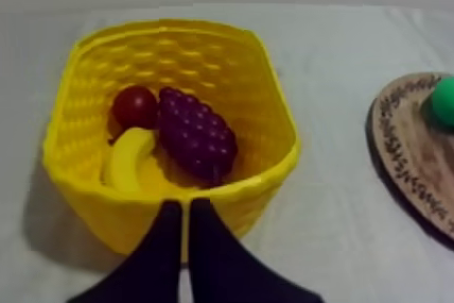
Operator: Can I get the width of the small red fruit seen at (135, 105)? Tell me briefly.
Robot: The physical width of the small red fruit seen at (135, 105) comes out to 4.9 cm.
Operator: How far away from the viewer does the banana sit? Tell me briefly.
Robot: From the lens, the banana is about 40.9 cm away.
